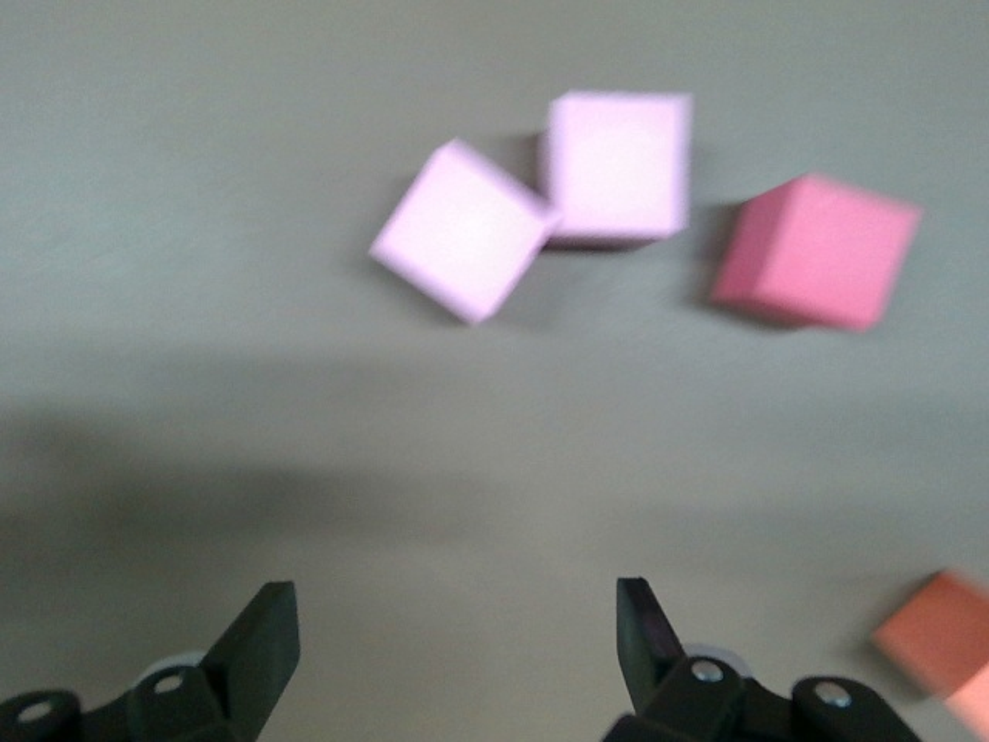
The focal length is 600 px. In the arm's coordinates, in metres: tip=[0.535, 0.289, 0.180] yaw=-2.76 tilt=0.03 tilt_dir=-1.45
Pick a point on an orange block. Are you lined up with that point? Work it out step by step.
Orange block: pixel (935, 637)
Spot straight below the gripper: (474, 446)
Error right in the picture ≈ 0.260 m
Error up in the picture ≈ -0.109 m
Picture right, in the arm's axes = (cos(yaw), sin(yaw)) = (cos(-2.76), sin(-2.76)) = (-0.928, -0.372)
Picture up, in the arm's axes = (-sin(yaw), cos(yaw)) = (0.372, -0.928)
Move = error right × picture right + error up × picture up = 0.260 × (-0.928, -0.372) + (-0.109) × (0.372, -0.928) = (-0.282, 0.004) m
New position = tip + move = (0.535, 0.289) + (-0.282, 0.004) = (0.253, 0.293) m
Length of the move = √((-0.282)² + 0.004²) = 0.282 m
Lined up (within 0.02 m)? 0.282 ≥ 0.02, so no
